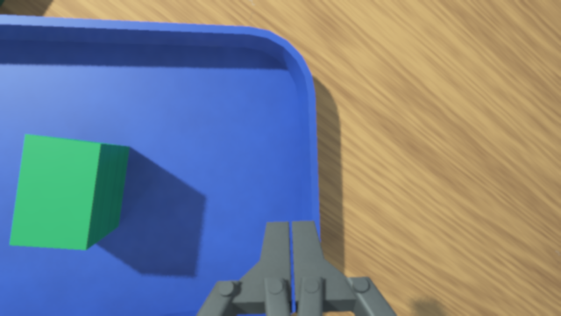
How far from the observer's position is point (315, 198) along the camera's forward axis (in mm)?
235

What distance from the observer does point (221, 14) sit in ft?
0.821

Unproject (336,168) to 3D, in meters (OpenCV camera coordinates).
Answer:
(0.049, 0.009, 0.272)

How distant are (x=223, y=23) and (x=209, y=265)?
0.196 metres

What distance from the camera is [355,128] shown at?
27.5cm

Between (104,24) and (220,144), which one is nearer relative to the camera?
(104,24)

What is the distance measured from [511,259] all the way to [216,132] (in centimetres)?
31.7

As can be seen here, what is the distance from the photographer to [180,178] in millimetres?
242

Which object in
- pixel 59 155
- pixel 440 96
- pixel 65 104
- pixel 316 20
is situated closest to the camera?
pixel 59 155

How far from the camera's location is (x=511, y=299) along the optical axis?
12.27 inches

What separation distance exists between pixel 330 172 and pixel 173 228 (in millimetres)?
138

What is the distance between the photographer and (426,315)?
292 mm

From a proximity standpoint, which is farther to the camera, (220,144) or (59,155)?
(220,144)

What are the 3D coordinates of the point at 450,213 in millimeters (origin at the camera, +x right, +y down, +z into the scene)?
(164, 54, 296)

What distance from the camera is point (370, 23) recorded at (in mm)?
277

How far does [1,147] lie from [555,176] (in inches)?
19.52

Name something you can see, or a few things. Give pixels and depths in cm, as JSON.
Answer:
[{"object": "block", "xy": [67, 192], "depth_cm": 17.3}, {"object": "tray", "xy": [186, 162], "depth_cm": 24.3}]

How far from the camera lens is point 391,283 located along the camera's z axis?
28.4 centimetres
